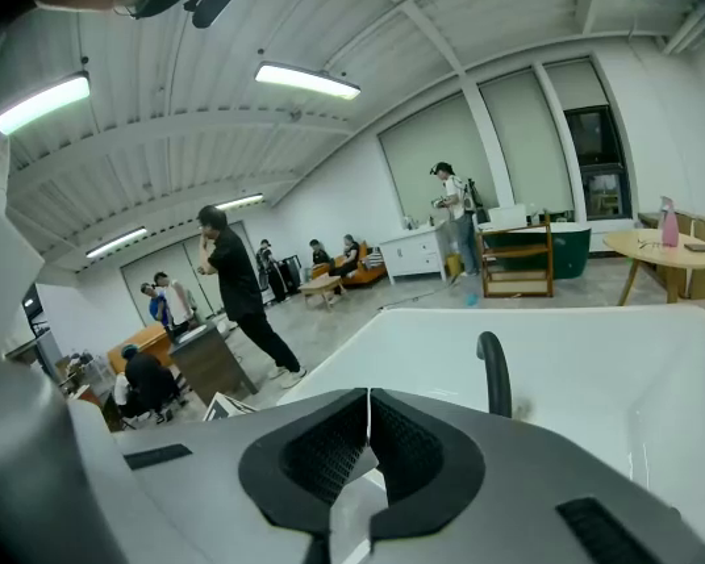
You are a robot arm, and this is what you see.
Which is closer to where the photo was taken from, the surface at (328,329) or the surface at (478,384)? The surface at (478,384)
Is it the surface at (299,218) or the surface at (468,284) that's farther from the camera? The surface at (299,218)
Find the depth of the surface at (338,182). 3.72 meters
Please estimate how far the surface at (328,329) lies from the surface at (488,166). 3.08 meters
Where along the depth axis is the surface at (488,166), counting from the camera? 2.13 meters
Let me know the depth of the surface at (222,153). 2.38 meters
I'm wondering how far the surface at (478,384) is from the surface at (299,218). 5.02 meters
